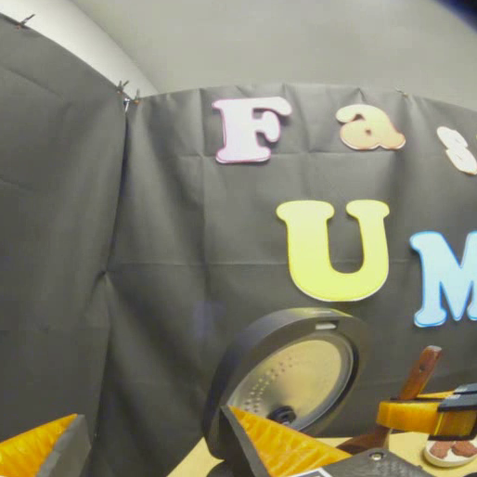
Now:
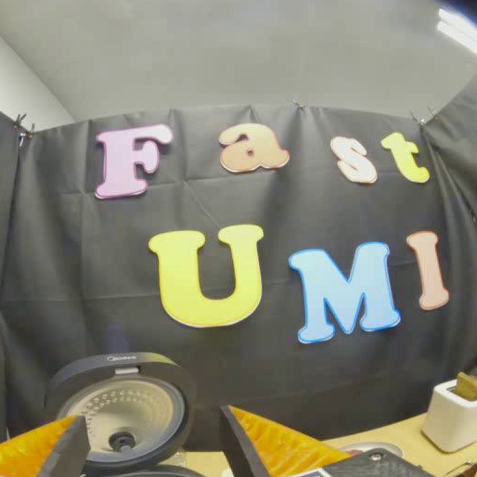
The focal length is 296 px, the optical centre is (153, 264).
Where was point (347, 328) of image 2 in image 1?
[456, 315]
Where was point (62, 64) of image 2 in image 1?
[148, 41]
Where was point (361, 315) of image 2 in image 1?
[469, 302]
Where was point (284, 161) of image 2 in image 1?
[401, 144]
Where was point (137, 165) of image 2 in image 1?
[259, 133]
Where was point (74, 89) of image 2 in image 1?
[164, 66]
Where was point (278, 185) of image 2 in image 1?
[397, 166]
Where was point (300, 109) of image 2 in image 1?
[404, 96]
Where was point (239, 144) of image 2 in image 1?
[357, 123]
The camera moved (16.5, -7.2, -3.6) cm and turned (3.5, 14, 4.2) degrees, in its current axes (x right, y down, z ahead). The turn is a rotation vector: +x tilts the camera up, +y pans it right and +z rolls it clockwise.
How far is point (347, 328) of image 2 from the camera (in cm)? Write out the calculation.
In image 1: (456, 315)
Lens distortion: too large to triangulate
Depth by eye ≈ 76.7 cm
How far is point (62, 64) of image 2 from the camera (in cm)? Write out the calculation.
In image 1: (148, 41)
Lens distortion: too large to triangulate
Depth by eye ≈ 244.0 cm
